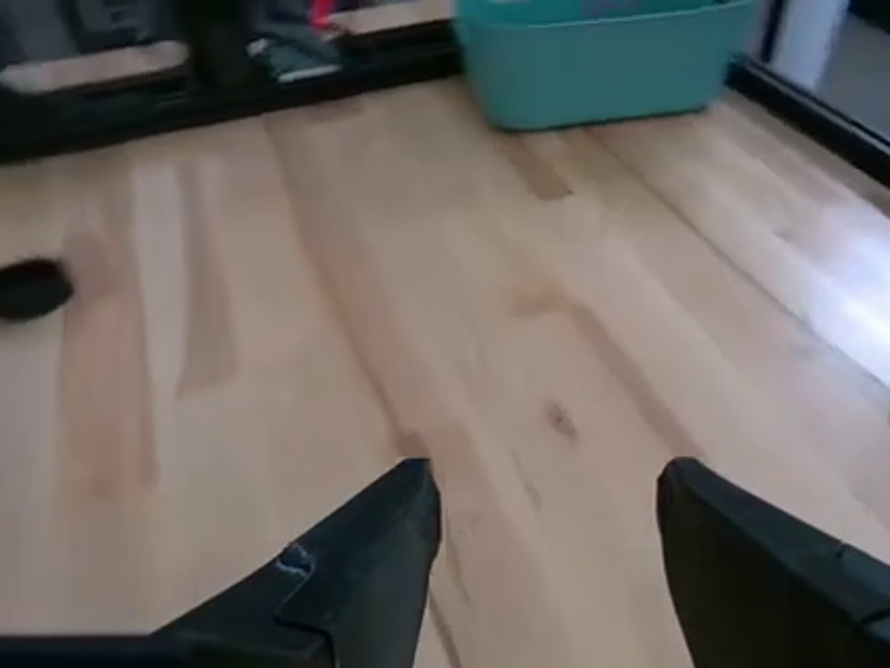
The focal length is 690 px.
To be in line with the teal basket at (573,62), the fingertips should slide 4.2 centimeters to the right.
The picture puts the teal basket at a depth of 45.6 centimeters.
